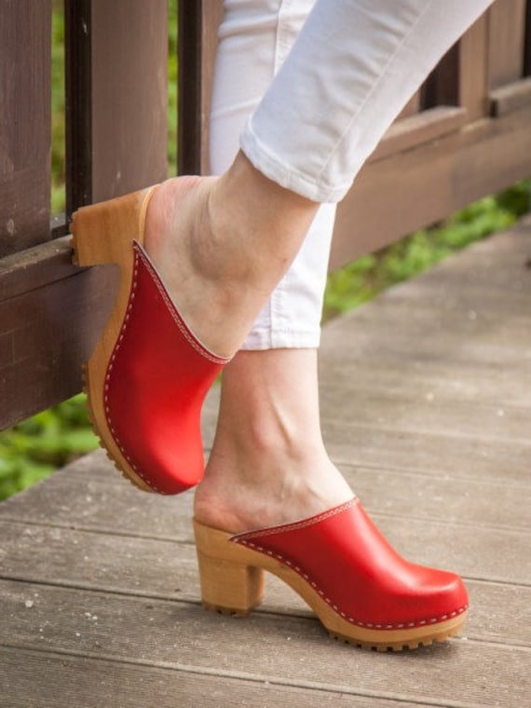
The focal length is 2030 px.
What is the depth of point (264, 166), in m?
1.465
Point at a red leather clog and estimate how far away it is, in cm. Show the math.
Position in the image: (144, 359)
Endpoints: (114, 199), (170, 493)
Size in the image = √((170 - 114)² + (493 - 199)²) = 299 px
Physical size ≈ 23.0 cm
Depth = focal length · physical size / size in the image = 2030 · 23.0 / 299 = 156.2 cm
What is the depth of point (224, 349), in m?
1.533
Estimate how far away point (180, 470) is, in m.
1.583
